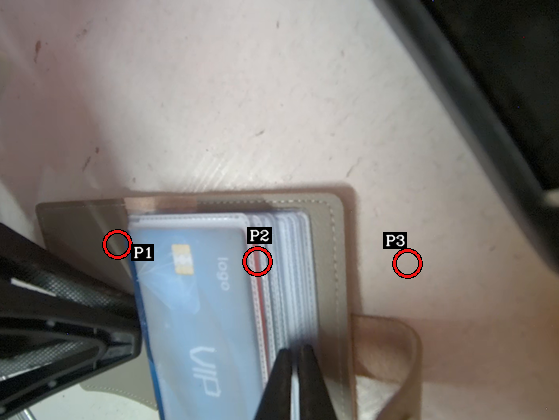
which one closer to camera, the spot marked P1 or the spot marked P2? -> spot marked P2
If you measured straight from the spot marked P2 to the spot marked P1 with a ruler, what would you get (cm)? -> 8.0
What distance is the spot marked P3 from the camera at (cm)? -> 8.0
